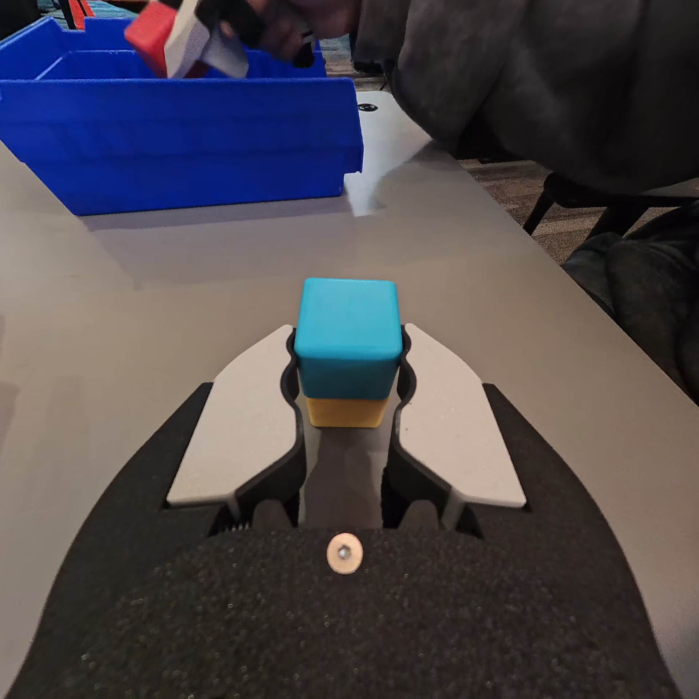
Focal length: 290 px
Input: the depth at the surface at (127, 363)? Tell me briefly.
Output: Its depth is about 19.7 cm.
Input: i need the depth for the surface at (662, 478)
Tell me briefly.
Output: Roughly 16.8 cm.
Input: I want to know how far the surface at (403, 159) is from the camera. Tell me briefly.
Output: Somewhere near 38.0 cm.
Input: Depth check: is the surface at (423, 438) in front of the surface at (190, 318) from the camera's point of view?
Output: Yes
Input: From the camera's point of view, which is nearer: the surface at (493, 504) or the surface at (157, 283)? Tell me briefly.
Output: That's the surface at (493, 504).
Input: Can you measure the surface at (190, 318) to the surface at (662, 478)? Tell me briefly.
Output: It comes to 31.8 cm.
